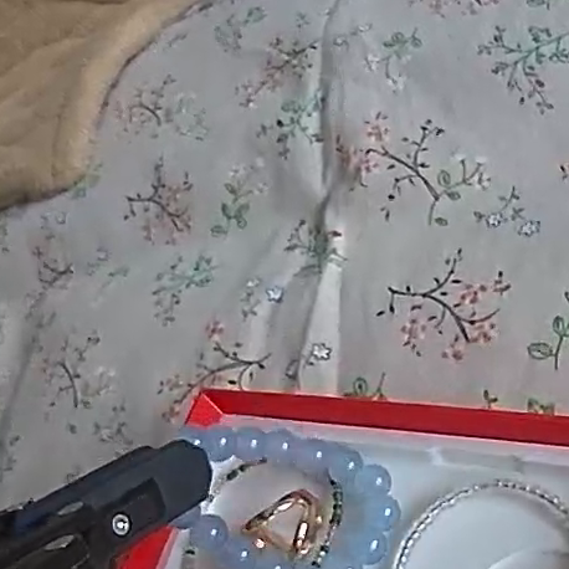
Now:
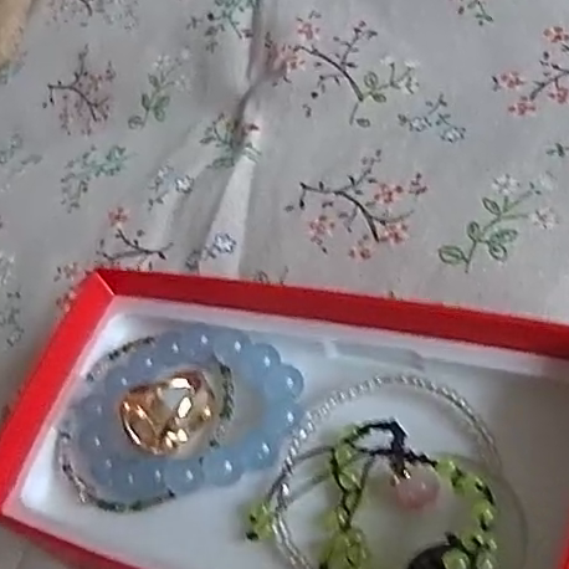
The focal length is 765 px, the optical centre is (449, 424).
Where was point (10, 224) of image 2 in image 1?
[107, 337]
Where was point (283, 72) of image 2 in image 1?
[358, 176]
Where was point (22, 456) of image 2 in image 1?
out of view
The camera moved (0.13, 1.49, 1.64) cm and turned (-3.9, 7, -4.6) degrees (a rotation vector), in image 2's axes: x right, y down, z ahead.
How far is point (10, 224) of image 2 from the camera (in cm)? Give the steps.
Match in image 1: (107, 337)
Lens distortion: too large to triangulate
Depth by eye: about 33.8 cm
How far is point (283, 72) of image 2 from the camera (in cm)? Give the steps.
Match in image 1: (358, 176)
Lens distortion: too large to triangulate
Depth by eye: about 33.1 cm
